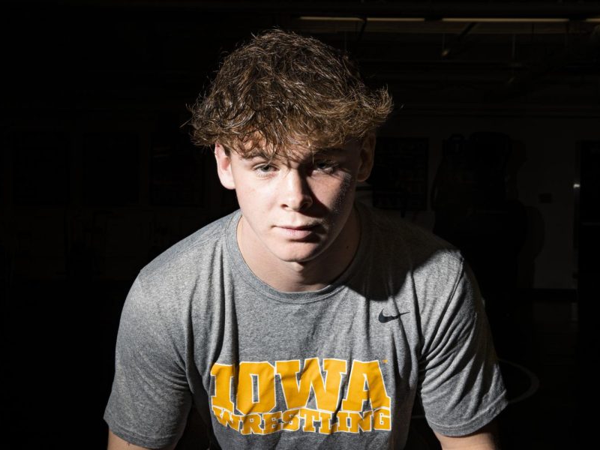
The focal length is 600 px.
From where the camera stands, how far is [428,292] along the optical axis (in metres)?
0.99

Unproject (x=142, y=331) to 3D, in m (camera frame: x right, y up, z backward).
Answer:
(-0.26, -0.17, -0.98)

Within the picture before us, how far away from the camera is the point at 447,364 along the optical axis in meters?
1.00

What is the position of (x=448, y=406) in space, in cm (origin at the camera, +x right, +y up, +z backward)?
(25, -31, -102)

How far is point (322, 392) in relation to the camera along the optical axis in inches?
39.2

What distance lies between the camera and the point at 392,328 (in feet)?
3.25

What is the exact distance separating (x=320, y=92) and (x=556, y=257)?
21.5 ft

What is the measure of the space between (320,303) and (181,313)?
0.23m

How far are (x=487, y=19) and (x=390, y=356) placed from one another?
2715mm

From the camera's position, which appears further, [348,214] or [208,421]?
[208,421]

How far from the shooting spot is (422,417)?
9.26ft

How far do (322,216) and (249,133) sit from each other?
0.16 metres

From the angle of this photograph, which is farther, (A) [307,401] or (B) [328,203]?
(A) [307,401]

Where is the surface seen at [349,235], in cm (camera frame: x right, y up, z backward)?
(8, -2, -100)

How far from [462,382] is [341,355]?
21cm

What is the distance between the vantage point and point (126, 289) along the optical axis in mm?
6583

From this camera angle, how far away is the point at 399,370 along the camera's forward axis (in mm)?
1002

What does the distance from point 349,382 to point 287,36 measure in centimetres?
57

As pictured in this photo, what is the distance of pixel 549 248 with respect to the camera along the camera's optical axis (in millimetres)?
6718

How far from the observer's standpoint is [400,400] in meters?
1.03
